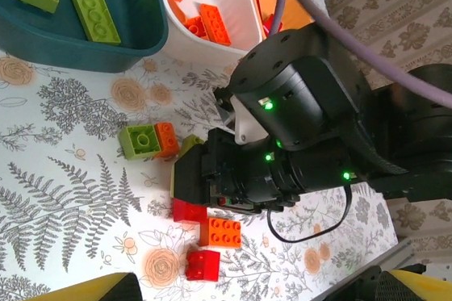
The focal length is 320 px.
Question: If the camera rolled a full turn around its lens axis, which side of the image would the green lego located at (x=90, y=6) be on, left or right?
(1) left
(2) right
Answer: (1) left

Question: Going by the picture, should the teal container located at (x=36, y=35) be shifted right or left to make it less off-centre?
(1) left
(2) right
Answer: (2) right

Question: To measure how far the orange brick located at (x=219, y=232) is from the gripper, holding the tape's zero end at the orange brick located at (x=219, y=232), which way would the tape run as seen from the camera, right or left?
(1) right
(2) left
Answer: (1) right

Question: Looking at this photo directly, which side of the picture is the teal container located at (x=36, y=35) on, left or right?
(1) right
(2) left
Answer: (2) left

